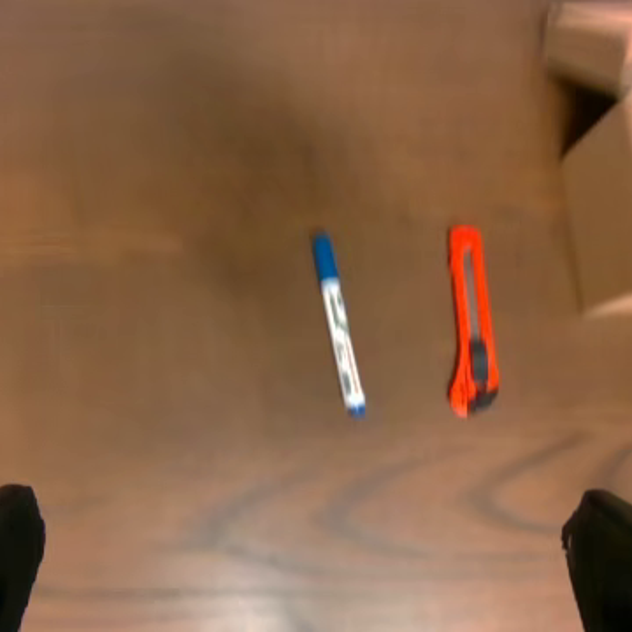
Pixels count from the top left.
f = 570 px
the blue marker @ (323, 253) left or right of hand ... right
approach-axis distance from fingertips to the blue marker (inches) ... 14
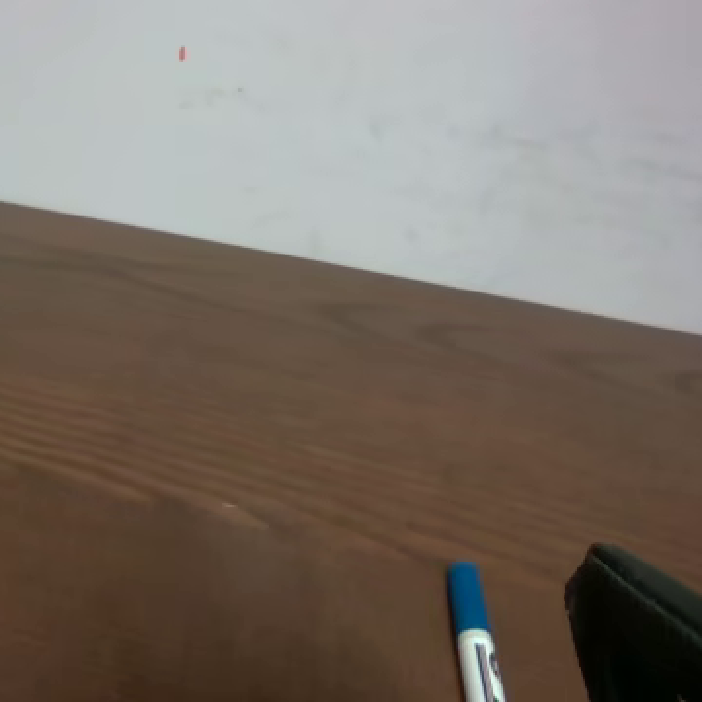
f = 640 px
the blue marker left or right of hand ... right
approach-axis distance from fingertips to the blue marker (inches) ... 4
